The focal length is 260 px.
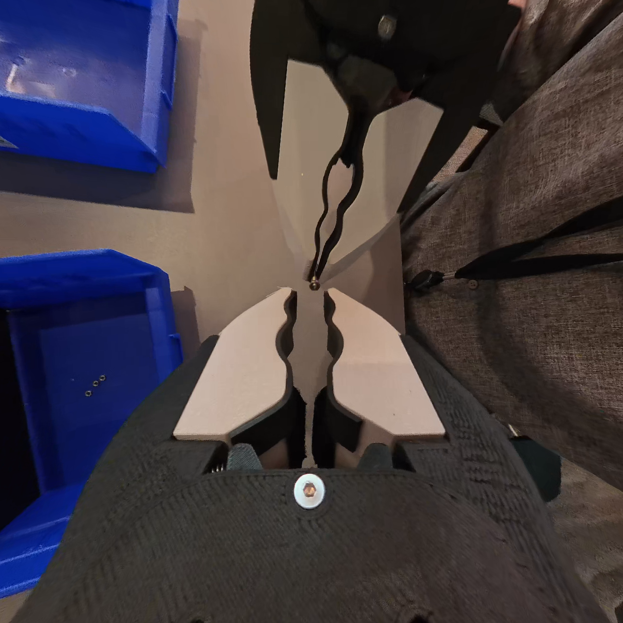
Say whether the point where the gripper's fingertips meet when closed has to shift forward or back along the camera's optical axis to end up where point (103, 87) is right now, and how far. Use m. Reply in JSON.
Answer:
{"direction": "forward", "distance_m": 0.134}

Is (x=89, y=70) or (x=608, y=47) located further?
(x=89, y=70)

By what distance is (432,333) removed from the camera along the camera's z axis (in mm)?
339

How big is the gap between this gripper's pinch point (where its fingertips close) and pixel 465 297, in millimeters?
252

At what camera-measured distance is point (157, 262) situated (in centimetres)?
28.4

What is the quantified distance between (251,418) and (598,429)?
10.48 inches

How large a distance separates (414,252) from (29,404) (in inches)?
18.23

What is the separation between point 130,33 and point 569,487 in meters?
2.21

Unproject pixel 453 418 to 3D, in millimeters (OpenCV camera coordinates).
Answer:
(36, 27, 66)

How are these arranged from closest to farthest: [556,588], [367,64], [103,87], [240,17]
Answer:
[556,588] < [367,64] < [103,87] < [240,17]

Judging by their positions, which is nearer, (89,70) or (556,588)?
(556,588)

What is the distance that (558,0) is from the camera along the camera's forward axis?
21.9 centimetres

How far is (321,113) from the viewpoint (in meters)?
0.10

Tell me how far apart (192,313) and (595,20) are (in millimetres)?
433

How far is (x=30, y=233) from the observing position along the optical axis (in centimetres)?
26.1

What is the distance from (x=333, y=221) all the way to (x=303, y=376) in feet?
0.63

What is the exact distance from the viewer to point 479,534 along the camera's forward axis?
0.144ft

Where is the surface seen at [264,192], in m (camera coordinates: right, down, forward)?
(-0.055, -0.141, 0.309)

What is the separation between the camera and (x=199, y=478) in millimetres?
52

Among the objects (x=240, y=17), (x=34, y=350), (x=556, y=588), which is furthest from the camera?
(x=240, y=17)

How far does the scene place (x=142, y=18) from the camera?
0.29 m

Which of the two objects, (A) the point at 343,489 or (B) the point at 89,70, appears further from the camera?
(B) the point at 89,70

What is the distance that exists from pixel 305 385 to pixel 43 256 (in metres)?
0.25

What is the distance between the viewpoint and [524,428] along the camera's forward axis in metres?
0.26

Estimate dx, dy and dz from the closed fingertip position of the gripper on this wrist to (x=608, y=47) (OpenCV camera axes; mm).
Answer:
(218, -183, 47)

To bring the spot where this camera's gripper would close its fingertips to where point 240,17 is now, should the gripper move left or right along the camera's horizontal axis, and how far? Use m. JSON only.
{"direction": "left", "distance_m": 0.084}

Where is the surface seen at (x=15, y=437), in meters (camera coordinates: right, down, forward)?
(-0.264, 0.112, 0.233)
